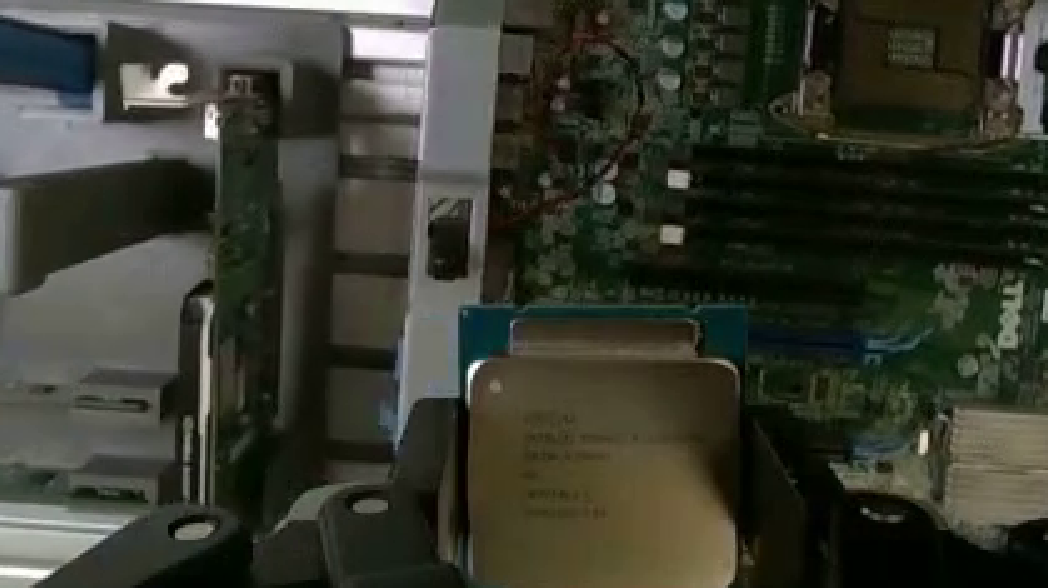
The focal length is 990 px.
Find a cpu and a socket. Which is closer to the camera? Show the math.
Cpu: pixel (606, 469), depth ≈ 13.5 cm
Socket: pixel (909, 48), depth ≈ 37.6 cm
Comparison: 13.5 < 37.6
Closer to the camera: cpu
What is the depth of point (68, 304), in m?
0.397
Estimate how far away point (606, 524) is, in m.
0.135
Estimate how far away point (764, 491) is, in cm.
12.8
